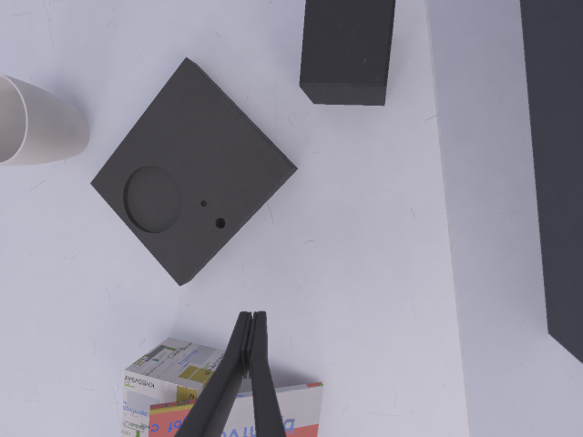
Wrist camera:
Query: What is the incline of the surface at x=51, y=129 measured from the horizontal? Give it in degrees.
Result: 85
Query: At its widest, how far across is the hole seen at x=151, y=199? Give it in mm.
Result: 49
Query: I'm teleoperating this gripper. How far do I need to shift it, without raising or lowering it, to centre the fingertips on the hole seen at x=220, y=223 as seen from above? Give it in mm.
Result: 62
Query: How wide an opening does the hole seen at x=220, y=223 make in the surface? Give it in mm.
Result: 8
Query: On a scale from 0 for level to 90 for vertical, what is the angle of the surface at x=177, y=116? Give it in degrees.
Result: 0
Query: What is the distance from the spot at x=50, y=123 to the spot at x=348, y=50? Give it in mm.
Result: 196
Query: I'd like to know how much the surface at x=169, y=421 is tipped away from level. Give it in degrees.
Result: 35
